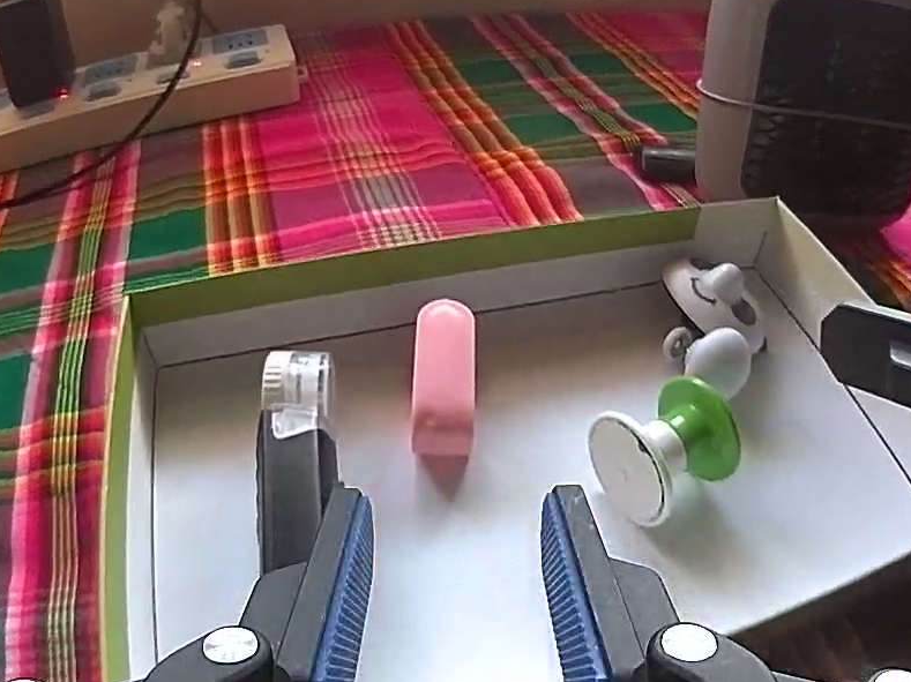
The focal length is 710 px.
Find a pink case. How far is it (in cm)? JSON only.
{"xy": [445, 325], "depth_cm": 21.2}
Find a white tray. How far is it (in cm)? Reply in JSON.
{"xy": [843, 487], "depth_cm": 19.9}
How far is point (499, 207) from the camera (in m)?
0.306
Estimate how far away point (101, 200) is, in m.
0.317
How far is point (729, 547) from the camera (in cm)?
18.6
